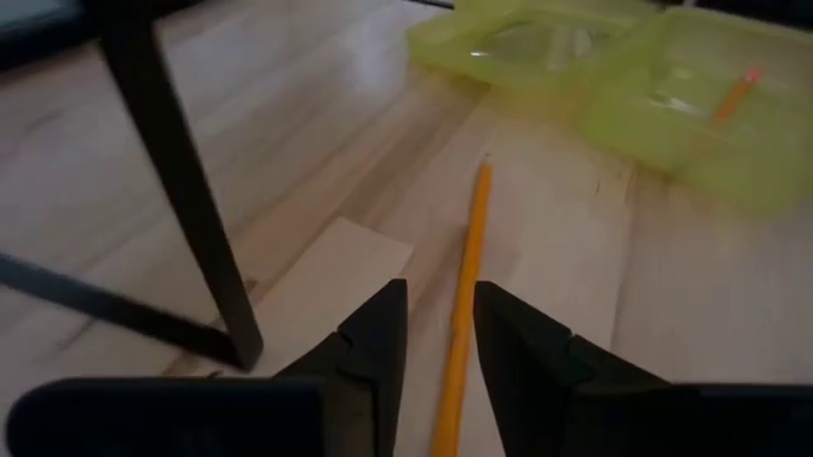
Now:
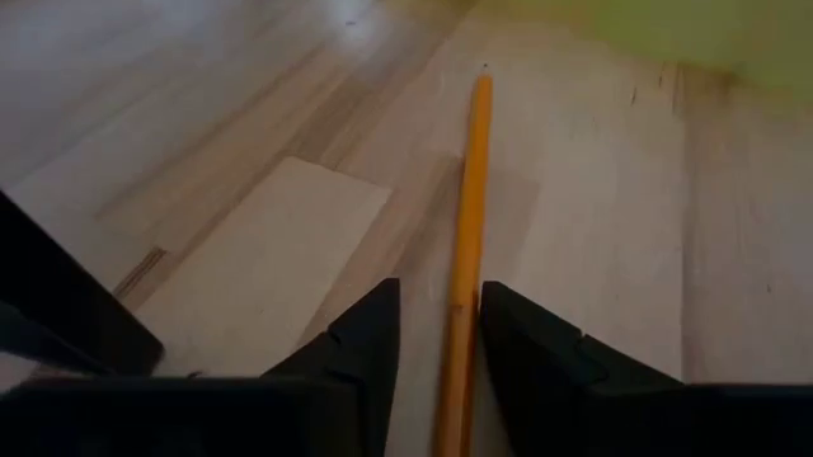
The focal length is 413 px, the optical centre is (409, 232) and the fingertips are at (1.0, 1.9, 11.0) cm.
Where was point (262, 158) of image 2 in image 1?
[322, 216]
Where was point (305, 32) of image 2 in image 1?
[351, 115]
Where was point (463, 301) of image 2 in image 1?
[461, 330]
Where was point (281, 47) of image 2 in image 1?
[333, 127]
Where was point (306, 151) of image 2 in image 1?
[353, 214]
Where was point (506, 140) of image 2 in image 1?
[499, 215]
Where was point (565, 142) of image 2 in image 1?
[543, 220]
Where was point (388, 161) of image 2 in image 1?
[411, 225]
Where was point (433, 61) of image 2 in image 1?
[448, 146]
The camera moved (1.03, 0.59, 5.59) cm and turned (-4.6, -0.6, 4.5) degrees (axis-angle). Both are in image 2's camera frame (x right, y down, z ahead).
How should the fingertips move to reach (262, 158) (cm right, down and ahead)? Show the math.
Same point in image 1: (322, 216)
Lens distortion: small
Corrected for the turn = (322, 216) rotated by (4.6, 0.6, -4.5) degrees = (324, 189)
Parallax in x = 324 - 262 = 62 px
Pixels from centre = 324 - 409 = -85 px
Depth = (focal length * move right - pixels from centre * move ahead) / parallax = (413 * 1.03 - (-85) * 5.59) / 62 = (425.39 - (-475.15)) / 62 = 900.54 / 62 = 14.5 cm
Right of the camera = (x - centre x) * depth / focal length = (262 - 409) * 14.5 / 413 = -5.2 cm
Down from the camera = (y - centre y) * depth / focal length = (158 - 232) * 14.5 / 413 = -2.6 cm
From the fingertips = (right, down, depth) - fingertips = (-5.2, -2.6, 14.5) - (1.0, 1.9, 11.0) = (-6.2, -4.5, 3.5) cm
Between the fingers? no
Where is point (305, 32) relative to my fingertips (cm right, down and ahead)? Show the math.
Same point in image 1: (351, 115)
Lens distortion: small
Corrected for the turn = (351, 115) rotated by (4.6, 0.6, -4.5) degrees = (343, 83)
Parallax in y = 83 - 32 = 51 px
Pixels from centre = 83 - 232 = -149 px
Depth = (focal length * move down - pixels from centre * move ahead) / parallax = (413 * 0.59 - (-149) * 5.59) / 51 = (243.67 - (-832.91)) / 51 = 1076.58 / 51 = 21.1 cm
Right of the camera = (x - centre x) * depth / focal length = (305 - 409) * 21.1 / 413 = -5.3 cm
Down from the camera = (y - centre y) * depth / focal length = (32 - 232) * 21.1 / 413 = -10.2 cm
From the fingertips = (right, down, depth) - fingertips = (-5.3, -10.2, 21.1) - (1.0, 1.9, 11.0) = (-6.3, -12.1, 10.1) cm
Between the fingers? no
